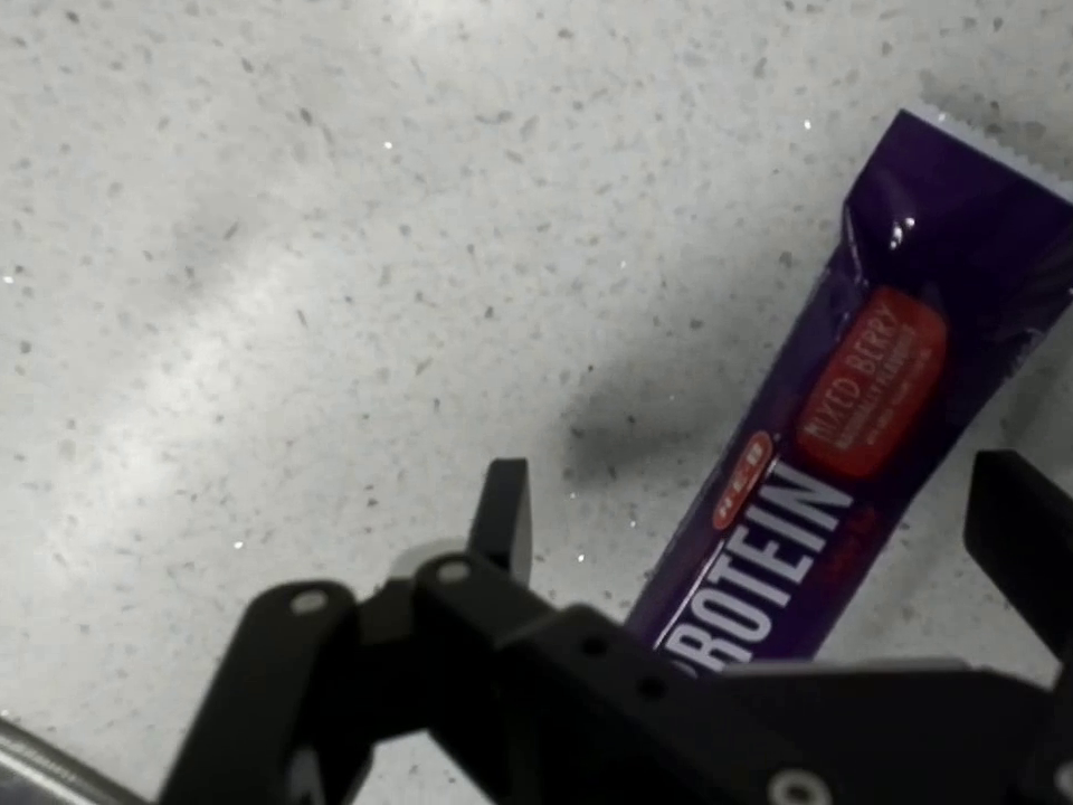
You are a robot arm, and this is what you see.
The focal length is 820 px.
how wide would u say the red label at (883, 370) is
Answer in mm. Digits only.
19
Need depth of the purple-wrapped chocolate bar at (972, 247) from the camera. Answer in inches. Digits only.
5.8
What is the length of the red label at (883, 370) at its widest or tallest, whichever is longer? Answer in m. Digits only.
0.036
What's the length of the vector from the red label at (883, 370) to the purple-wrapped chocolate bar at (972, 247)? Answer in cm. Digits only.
2.7
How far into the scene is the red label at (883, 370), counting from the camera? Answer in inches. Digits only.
6.0
